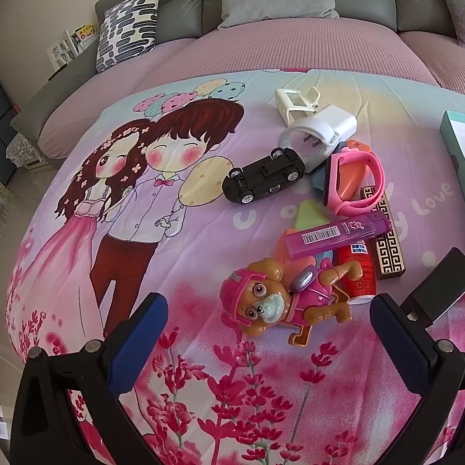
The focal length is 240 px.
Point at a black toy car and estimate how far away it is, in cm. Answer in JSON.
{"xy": [265, 179], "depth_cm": 20.5}
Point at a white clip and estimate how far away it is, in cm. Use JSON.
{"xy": [296, 103], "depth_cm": 24.6}
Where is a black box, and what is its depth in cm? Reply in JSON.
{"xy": [442, 290], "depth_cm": 11.9}
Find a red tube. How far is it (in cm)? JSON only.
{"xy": [365, 285], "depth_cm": 15.1}
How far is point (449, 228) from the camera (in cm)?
17.1
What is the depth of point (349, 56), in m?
0.368
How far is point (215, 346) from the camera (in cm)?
16.0
